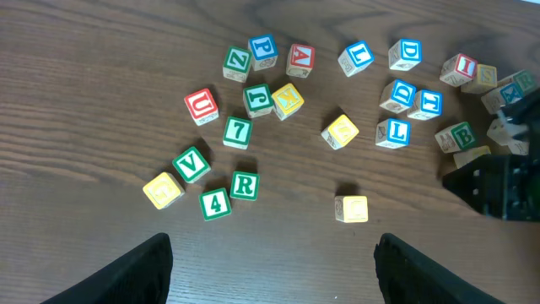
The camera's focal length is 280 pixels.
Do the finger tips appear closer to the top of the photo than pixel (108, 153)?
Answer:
No.
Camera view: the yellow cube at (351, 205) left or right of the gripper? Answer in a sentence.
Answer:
Measured against the claw, the yellow cube at (351, 205) lies right.
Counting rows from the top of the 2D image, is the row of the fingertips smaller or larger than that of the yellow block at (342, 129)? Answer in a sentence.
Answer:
The row number is larger for the fingertips.
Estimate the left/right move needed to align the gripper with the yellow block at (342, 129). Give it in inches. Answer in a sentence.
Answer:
To line the gripper up with the yellow block at (342, 129), it needs to move 3.4in to the right.
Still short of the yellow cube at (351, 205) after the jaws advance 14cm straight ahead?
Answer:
yes
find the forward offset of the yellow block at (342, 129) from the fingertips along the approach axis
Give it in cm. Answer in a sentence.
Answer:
The approach-axis offset between the TCP and the yellow block at (342, 129) is 24.3cm.
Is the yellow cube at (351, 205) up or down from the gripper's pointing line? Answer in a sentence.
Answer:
In gripper coordinates, pointing straight at the yellow cube at (351, 205) requires the gripper to move down.
